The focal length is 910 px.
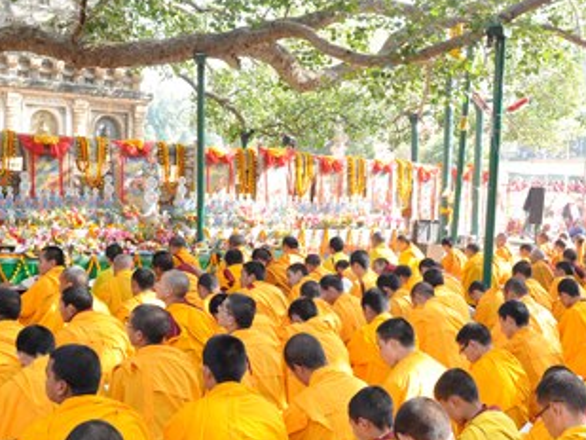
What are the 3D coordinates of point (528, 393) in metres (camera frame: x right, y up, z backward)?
(1.84, -1.36, -6.97)

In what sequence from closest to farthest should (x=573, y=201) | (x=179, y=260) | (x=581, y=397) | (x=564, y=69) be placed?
1. (x=581, y=397)
2. (x=179, y=260)
3. (x=564, y=69)
4. (x=573, y=201)

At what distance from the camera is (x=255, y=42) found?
12282 mm

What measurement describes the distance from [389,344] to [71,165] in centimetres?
1045

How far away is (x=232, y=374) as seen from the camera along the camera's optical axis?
18.4 feet

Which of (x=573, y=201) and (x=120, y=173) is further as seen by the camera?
(x=573, y=201)

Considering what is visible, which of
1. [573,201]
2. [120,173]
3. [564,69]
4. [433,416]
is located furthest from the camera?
[573,201]

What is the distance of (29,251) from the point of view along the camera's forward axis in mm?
14288

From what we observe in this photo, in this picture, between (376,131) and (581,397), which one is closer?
(581,397)

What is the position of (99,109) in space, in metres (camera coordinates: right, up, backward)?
(-6.09, 3.48, -29.28)

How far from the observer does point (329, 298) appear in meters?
9.51

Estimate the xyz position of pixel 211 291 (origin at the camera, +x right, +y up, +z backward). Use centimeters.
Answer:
(-90, -79, -1009)

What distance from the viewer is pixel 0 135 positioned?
15236mm

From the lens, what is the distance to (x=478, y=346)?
6983 millimetres

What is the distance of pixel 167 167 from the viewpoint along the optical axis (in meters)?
17.1

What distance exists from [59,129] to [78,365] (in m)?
24.1

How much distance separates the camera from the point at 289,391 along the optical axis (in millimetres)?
7339

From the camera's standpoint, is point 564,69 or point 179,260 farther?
point 564,69

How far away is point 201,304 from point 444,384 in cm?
413

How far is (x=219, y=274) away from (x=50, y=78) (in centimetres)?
1818

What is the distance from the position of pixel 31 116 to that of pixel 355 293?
1986cm

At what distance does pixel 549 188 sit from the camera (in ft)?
124

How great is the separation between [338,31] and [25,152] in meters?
5.57
